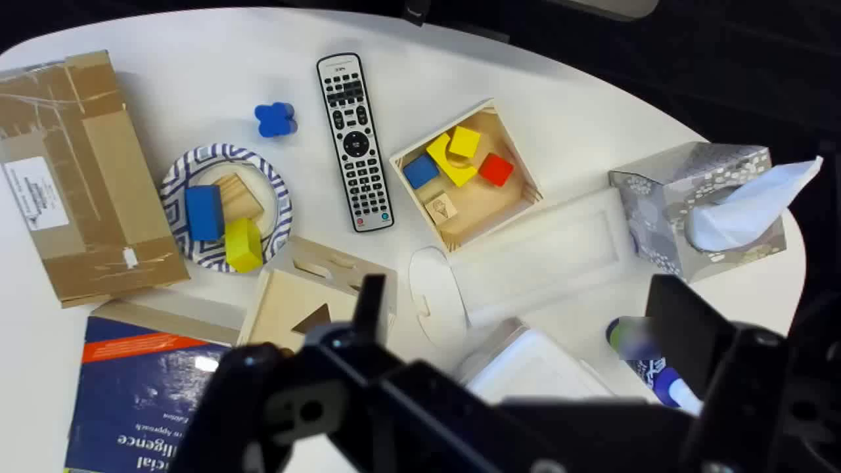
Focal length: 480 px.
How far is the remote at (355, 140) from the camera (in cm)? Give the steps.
Physical size ≈ 20.5 cm
Edges: (336, 55), (376, 229)
Size in the image = sqrt((376 - 336)^2 + (229 - 55)^2) = 179 px
Depth = focal length * physical size / size in the image = 480 * 20.5 / 179 = 55.0 cm
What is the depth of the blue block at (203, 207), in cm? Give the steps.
Physical size ≈ 6.5 cm
Edges: (201, 186), (207, 240)
Size in the image = sqrt((207 - 201)^2 + (240 - 186)^2) = 54 px
Depth = focal length * physical size / size in the image = 480 * 6.5 / 54 = 57.8 cm
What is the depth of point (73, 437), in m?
0.608
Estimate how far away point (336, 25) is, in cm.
55.0
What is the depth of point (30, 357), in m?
0.629
